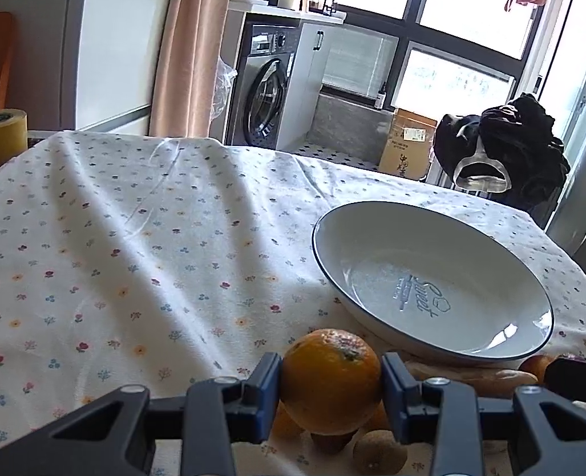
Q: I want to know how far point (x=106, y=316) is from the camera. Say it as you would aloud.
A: twenty-six centimetres
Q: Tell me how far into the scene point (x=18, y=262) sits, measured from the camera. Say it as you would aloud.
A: twenty-eight centimetres
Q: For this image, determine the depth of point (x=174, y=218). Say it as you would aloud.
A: thirty-eight centimetres
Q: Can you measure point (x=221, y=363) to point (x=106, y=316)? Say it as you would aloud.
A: eight centimetres
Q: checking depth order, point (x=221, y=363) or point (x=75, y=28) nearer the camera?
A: point (x=221, y=363)
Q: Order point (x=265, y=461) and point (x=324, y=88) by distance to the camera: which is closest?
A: point (x=265, y=461)
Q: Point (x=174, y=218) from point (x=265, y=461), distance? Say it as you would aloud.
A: twenty-five centimetres
